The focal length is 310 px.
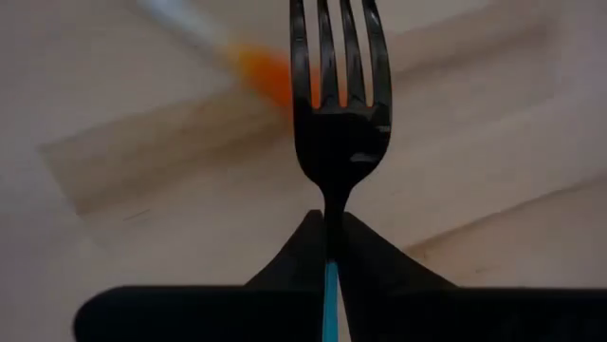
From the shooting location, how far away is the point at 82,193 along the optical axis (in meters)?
0.110

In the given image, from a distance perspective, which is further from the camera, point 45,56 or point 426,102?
point 426,102

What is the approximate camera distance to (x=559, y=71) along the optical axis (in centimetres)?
13.7

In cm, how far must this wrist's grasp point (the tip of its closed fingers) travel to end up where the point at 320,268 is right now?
4.5

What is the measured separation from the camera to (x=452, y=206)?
148 mm

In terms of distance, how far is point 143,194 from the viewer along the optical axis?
0.115 metres

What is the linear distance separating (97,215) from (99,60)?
0.055 meters

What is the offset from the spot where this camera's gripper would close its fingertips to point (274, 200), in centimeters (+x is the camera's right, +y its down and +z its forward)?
(-2.3, -0.8, 1.8)

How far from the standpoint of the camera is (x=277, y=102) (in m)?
0.114

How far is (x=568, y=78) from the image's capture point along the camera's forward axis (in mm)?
140

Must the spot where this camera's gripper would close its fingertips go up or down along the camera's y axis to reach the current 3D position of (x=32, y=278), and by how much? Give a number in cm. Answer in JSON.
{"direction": "down", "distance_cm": 2.1}

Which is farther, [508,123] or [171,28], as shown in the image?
[508,123]

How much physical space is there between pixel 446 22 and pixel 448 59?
14mm

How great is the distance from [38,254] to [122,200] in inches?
1.46

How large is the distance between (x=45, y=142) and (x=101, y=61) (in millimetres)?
34

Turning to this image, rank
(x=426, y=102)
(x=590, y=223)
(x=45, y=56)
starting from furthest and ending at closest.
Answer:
(x=590, y=223) > (x=426, y=102) > (x=45, y=56)

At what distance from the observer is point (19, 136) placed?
10.0 centimetres

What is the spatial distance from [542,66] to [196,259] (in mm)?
172

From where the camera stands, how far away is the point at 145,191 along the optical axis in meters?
0.115

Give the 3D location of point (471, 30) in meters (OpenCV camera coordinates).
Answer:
(0.067, -0.058, 0.123)

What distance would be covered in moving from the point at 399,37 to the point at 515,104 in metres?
0.066

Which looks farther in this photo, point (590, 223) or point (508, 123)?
point (590, 223)

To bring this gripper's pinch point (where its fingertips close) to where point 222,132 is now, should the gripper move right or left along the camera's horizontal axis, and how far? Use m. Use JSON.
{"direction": "left", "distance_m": 0.041}

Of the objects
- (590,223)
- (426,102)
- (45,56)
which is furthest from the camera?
(590,223)

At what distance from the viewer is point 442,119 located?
132 mm

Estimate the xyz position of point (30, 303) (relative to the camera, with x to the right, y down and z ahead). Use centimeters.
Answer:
(-10.7, 5.0, 11.8)

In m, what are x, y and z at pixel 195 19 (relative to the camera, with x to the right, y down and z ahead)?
(-0.036, -0.051, 0.101)
